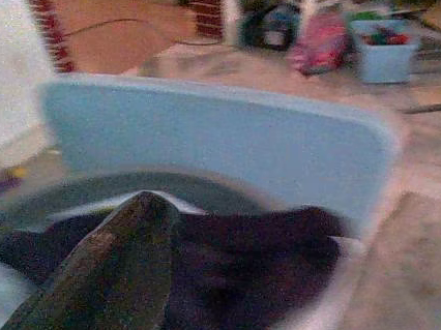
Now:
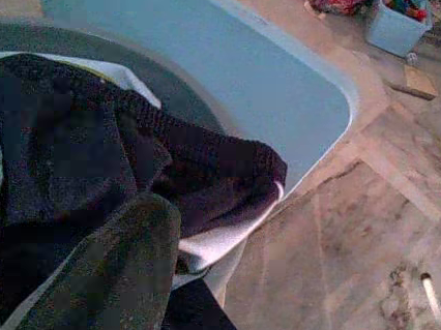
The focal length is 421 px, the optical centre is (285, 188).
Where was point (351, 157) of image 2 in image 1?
[397, 193]
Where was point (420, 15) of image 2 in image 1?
[403, 38]
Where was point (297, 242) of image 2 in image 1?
[381, 298]
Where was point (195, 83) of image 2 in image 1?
[224, 178]
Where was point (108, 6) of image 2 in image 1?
[121, 142]
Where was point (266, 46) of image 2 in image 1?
[278, 114]
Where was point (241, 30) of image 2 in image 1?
[249, 110]
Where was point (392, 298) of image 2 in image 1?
out of view
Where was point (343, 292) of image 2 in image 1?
out of view
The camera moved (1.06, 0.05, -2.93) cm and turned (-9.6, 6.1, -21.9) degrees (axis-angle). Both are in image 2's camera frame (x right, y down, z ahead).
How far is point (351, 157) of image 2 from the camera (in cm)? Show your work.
Match in image 1: (397, 193)
Lens distortion: small
With the camera's turn undone = (397, 193) rotated by (9.6, -6.1, 21.9) degrees = (355, 157)
Disparity in x = 355 - 351 = 4 px, too small to triangulate
Depth: about 131.7 cm
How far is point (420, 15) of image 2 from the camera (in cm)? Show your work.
Match in image 1: (403, 38)
Lens distortion: small
With the camera's turn undone = (403, 38) rotated by (9.6, -6.1, 21.9) degrees = (425, 11)
Disparity in x = 425 - 420 = 5 px, too small to triangulate
Depth: about 173.7 cm
